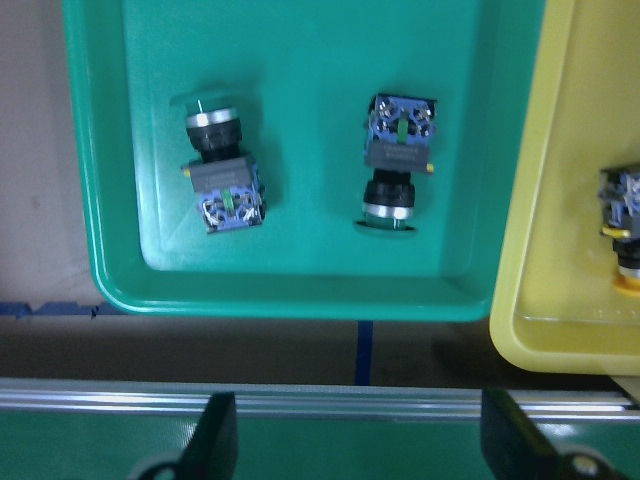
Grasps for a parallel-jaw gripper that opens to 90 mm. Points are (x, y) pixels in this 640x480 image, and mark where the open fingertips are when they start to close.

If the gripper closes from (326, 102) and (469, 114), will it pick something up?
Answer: Yes

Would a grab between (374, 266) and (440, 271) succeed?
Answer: No

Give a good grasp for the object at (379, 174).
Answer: [[342, 159], [444, 169]]

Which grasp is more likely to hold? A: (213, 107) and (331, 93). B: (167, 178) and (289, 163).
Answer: B

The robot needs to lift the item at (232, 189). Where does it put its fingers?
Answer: [[179, 179], [275, 158]]

